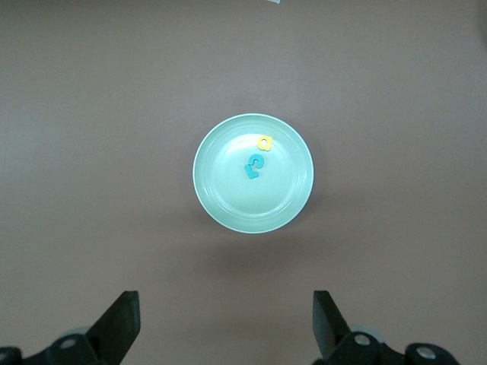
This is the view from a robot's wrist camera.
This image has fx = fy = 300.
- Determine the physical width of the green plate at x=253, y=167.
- Around 19.7 cm
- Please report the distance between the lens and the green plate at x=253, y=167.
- Around 50.1 cm
